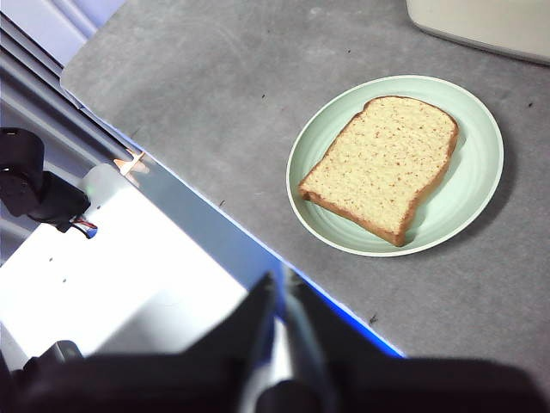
Q: Distance from camera to the plate at (477, 185): does it exceed 0.2 m? (yes/no)
A: Yes
Q: Is the surface at (476, 307) less than 0.55 m from the camera? (yes/no)
A: Yes
Q: What's the distance to the surface at (290, 190) from the camera position? A rough figure will do.
A: 0.39 m
Q: Which object lies further away from the lens, the surface at (326, 91) or the surface at (438, 288)?
A: The surface at (326, 91)
Q: Can you tell if the surface at (391, 296) is more than 0.26 m away from the camera? (yes/no)
A: Yes
Q: From the camera, how far is the surface at (335, 300)? A rough figure will do.
A: 0.35 m
